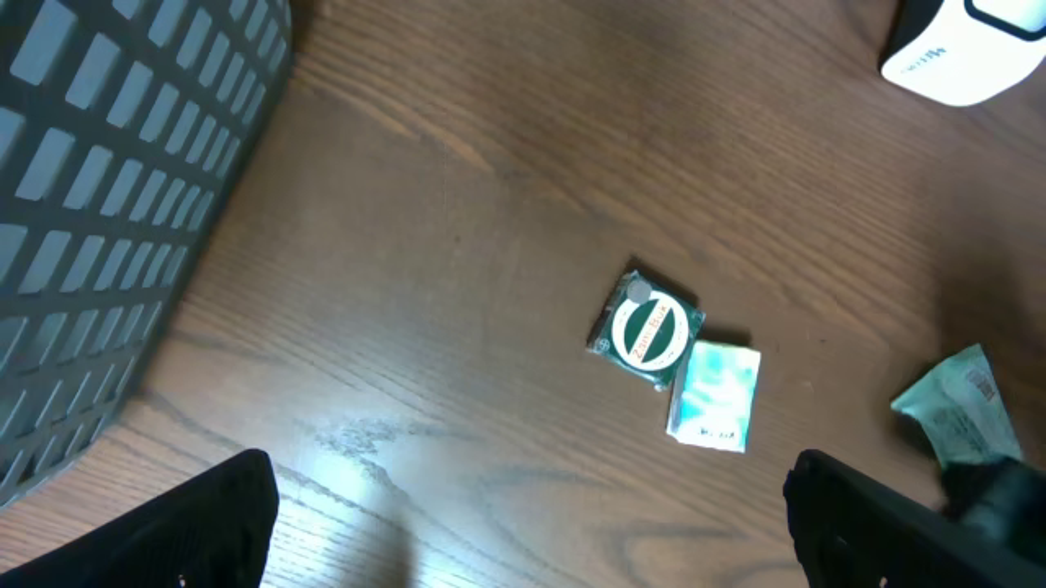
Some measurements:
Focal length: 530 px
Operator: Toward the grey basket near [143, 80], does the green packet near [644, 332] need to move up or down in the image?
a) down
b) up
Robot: b
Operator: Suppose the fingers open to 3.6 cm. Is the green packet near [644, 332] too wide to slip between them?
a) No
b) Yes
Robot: b
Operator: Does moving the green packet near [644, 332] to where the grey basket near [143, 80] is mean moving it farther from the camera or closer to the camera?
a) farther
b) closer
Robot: b
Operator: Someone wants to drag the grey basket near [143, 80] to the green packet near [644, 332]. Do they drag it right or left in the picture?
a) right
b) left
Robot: a
